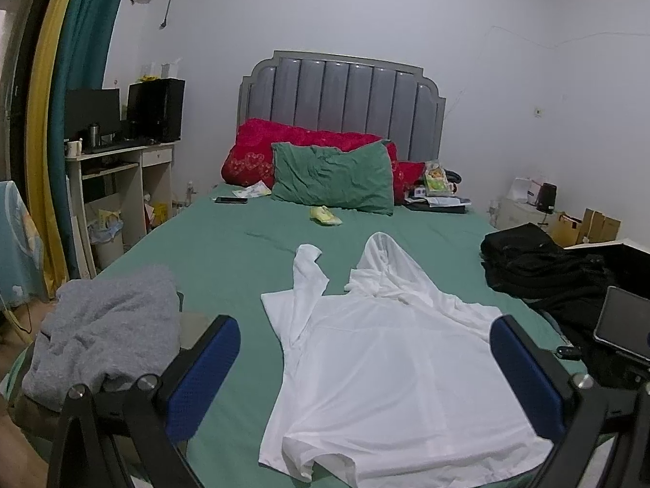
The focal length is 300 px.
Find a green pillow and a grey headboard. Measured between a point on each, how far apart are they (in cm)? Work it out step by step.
Green pillow: at (312, 175), depth ≈ 148.5 cm
Grey headboard: at (312, 90), depth ≈ 191.8 cm
Difference in the image plane ≈ 71.5 cm
Depth difference = 191.8 − 148.5 = 43.3 cm
Distance = √(difference in the image plane² + depth difference²) = √(71.5² + 43.3²) = 83.6 cm
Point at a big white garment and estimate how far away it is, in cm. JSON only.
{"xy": [395, 395], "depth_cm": 42.9}
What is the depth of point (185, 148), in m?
1.905
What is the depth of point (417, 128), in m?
2.136
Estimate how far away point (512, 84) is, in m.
2.175
